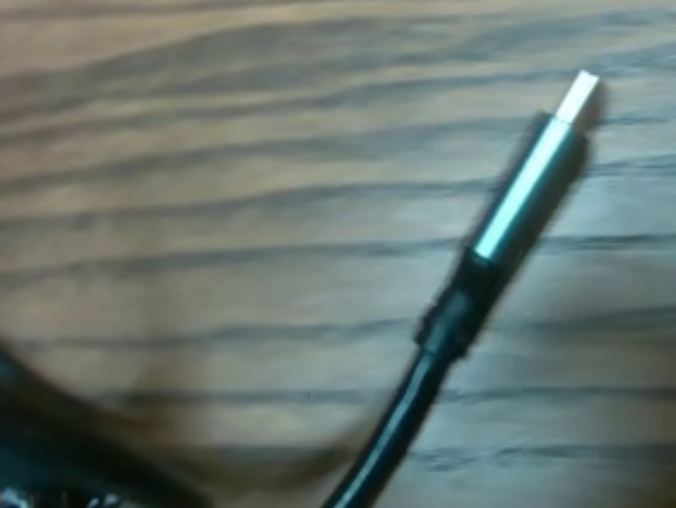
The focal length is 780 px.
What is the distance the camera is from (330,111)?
4.83 inches

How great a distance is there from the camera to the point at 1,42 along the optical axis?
144 millimetres

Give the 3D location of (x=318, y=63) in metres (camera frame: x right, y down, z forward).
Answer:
(-0.003, -0.030, 0.124)

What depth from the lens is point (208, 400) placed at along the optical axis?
0.404 ft

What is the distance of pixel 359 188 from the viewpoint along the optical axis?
11.9 cm

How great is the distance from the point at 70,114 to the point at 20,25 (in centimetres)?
2.0

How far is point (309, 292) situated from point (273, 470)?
0.027 metres

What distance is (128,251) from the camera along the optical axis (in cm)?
13.1

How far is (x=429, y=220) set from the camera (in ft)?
0.379

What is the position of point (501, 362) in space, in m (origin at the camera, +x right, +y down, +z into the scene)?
(0.023, 0.015, 0.109)

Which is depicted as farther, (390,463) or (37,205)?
(37,205)

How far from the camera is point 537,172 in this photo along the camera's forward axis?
0.362 feet

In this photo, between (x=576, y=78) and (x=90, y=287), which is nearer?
(x=576, y=78)

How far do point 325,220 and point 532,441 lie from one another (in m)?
0.045

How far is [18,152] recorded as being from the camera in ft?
0.460

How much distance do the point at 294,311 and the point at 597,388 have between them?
0.046 meters

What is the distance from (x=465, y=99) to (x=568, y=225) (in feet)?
0.080

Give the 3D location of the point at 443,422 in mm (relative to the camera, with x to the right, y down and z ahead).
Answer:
(15, 24, 111)

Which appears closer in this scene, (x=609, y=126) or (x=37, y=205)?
(x=609, y=126)

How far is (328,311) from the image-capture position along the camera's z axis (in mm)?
119
